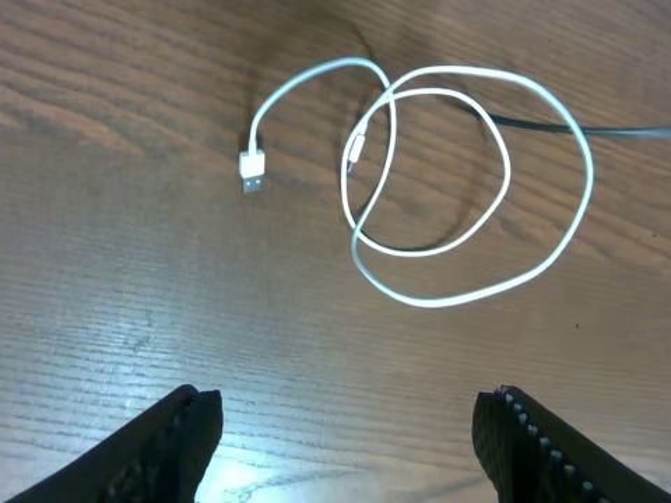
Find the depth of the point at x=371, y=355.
30.8 cm
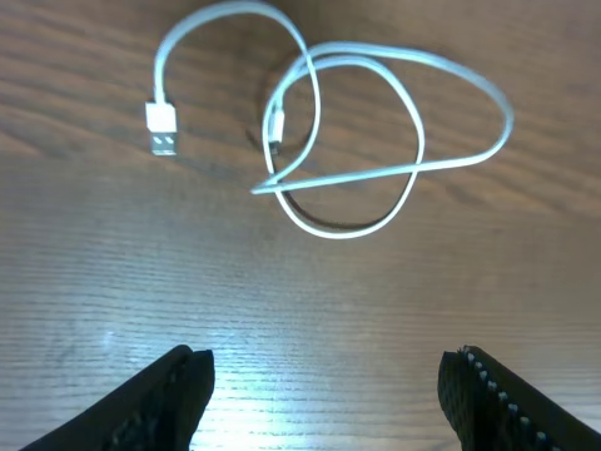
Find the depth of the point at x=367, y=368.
27.8 cm
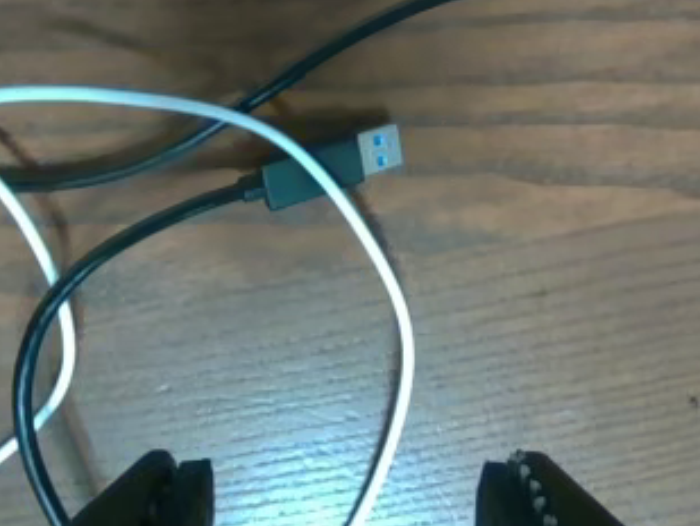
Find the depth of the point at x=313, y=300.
20.6 cm
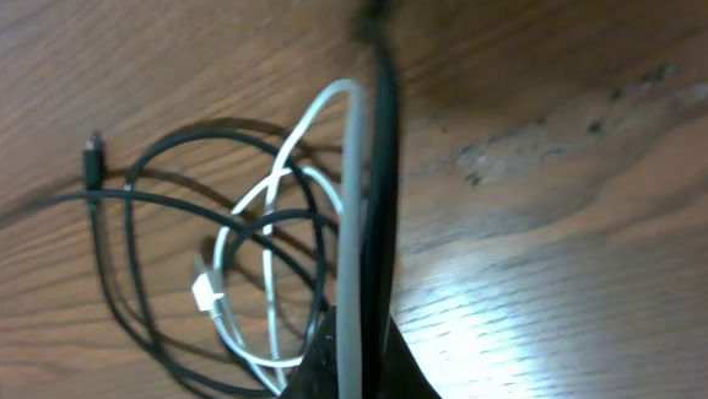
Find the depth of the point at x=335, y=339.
7.7 cm
